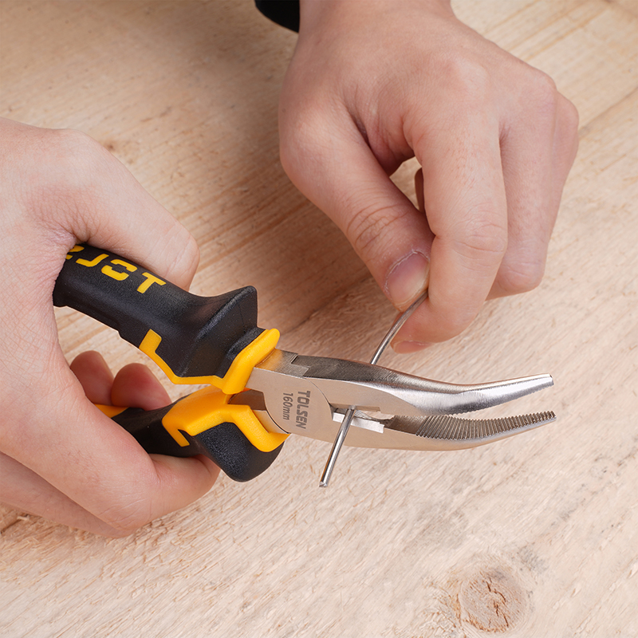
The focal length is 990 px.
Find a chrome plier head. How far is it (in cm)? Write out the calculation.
Location: (382, 404)
Edge pixels: (238, 395), (554, 419)
Size in the image = √((554 − 238)² + (419 − 395)²) = 317 px
Actual size ≈ 7.0 cm
Distance from the camera = focal length × actual size ÷ size in the image = 990 × 7.0 ÷ 317 = 21.9 cm
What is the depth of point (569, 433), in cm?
26.3
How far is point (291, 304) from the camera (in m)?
0.289
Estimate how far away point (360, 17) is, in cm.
28.6
